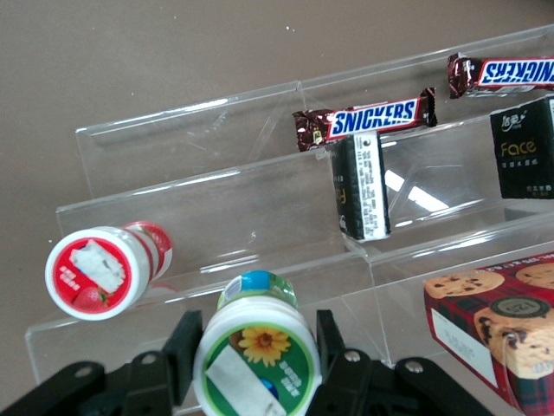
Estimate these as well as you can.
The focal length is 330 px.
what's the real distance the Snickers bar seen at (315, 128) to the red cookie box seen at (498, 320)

228 millimetres

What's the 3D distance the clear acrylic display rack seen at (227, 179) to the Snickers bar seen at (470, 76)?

268 millimetres

